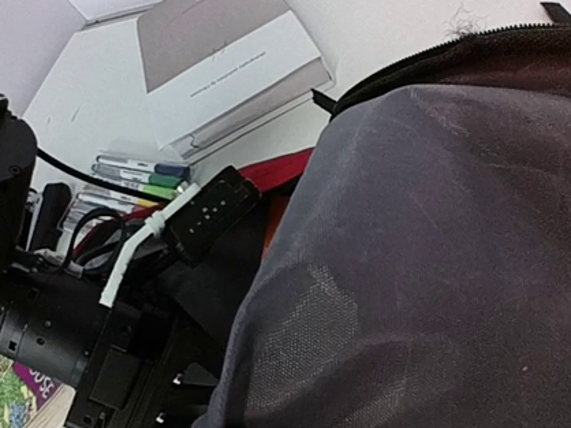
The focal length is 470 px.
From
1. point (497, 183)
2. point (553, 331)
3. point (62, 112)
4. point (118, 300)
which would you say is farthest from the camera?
point (62, 112)

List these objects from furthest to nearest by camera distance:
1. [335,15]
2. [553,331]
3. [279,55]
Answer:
[335,15] > [279,55] > [553,331]

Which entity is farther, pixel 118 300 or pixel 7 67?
pixel 7 67

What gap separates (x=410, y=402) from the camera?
128 mm

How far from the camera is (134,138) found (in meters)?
0.512

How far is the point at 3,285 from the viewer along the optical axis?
7.38 inches

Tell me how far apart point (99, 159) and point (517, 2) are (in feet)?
1.569

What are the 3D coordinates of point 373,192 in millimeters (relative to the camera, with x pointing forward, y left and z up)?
(154, -29, 7)

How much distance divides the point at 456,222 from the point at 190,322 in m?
0.126

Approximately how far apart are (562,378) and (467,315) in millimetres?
40

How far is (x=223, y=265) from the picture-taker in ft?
0.758

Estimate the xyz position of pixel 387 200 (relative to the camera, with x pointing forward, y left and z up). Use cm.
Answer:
(15.4, -3.4, 0.4)

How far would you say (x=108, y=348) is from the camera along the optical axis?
184 millimetres

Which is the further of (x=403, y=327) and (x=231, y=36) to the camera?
(x=231, y=36)

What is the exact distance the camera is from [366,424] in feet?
0.401

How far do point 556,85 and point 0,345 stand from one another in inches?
10.73

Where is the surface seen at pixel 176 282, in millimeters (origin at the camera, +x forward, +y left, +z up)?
(219, 51, -33)

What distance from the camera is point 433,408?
128 millimetres

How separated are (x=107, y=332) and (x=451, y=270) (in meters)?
0.139

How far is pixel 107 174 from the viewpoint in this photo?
48.3cm

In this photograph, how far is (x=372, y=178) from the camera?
0.513 ft

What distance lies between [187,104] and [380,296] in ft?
1.149

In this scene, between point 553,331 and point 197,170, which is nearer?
point 553,331
